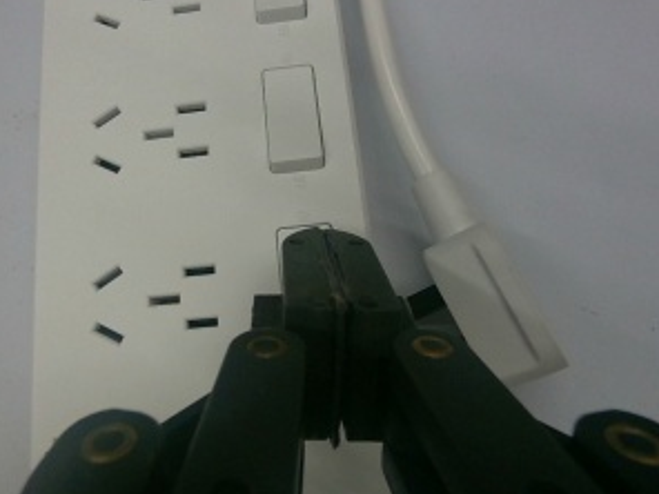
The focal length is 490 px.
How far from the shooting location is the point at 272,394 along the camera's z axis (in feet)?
0.197

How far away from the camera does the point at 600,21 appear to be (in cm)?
15.7

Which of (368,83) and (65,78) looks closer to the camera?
(65,78)

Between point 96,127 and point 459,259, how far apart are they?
99 millimetres

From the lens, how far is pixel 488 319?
0.106m

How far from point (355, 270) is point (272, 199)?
43mm

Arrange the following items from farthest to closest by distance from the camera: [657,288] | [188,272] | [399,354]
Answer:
[657,288]
[188,272]
[399,354]

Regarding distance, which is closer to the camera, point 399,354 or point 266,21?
point 399,354

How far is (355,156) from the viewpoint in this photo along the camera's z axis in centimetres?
12.2

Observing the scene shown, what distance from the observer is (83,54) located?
0.130 meters

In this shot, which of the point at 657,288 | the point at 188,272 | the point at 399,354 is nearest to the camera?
the point at 399,354

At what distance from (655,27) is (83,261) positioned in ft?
0.590

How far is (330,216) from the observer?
0.119 meters

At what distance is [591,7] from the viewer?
0.158 meters

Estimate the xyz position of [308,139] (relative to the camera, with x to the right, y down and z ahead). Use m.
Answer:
(-0.006, -0.027, 0.121)

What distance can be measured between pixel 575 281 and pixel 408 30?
0.091 metres

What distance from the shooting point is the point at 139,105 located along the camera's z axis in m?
0.126

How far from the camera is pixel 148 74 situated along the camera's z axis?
0.419 feet

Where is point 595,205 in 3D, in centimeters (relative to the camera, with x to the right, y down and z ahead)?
(7.5, -1.2, 14.5)

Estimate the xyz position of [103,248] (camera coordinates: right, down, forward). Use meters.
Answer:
(-0.057, 0.000, 0.117)

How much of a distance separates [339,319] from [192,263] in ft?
0.180

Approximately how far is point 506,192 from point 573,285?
31 mm
